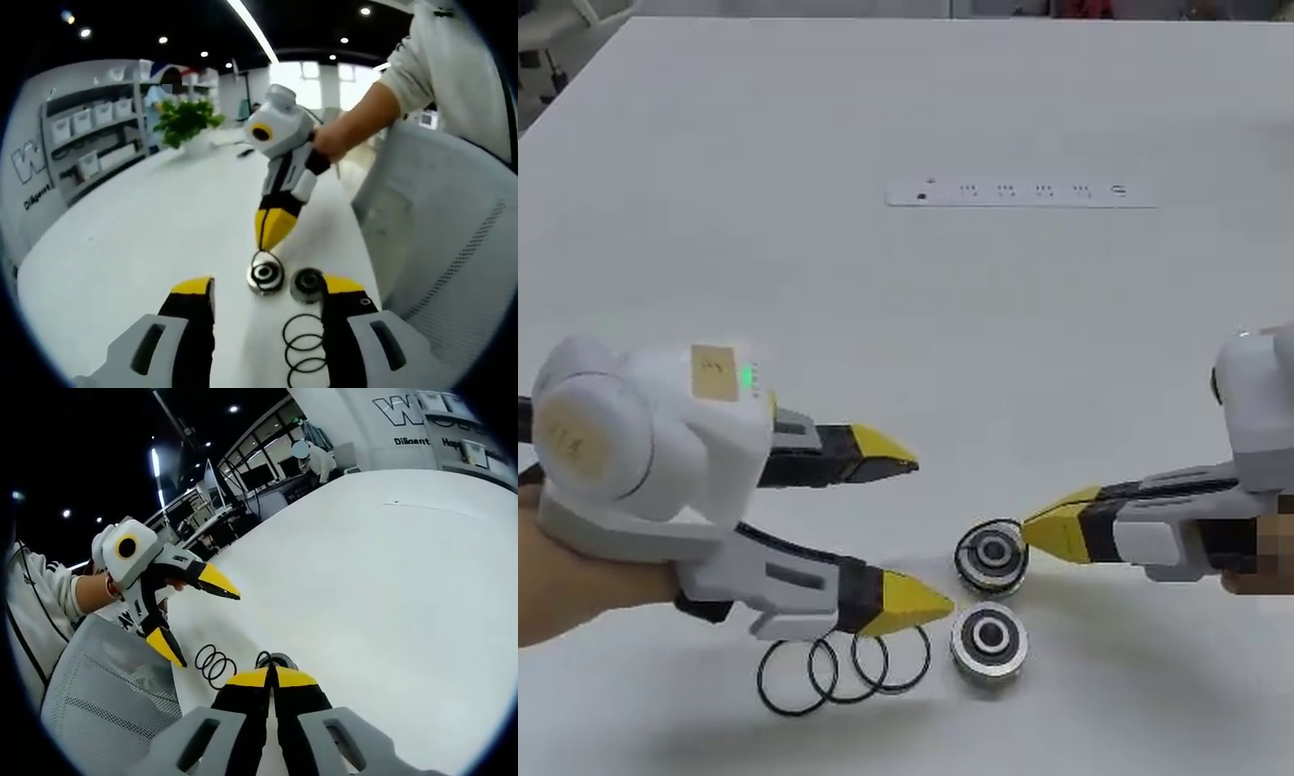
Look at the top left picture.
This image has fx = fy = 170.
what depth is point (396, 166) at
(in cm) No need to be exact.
Roughly 23 centimeters
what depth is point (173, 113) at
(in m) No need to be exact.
Roughly 0.66 meters
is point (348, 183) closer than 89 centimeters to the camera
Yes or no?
No
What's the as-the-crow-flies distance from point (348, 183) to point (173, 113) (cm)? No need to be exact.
Roughly 220 centimeters
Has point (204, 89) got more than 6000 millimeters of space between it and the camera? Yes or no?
No
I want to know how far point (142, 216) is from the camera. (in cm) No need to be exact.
Roughly 34 centimeters
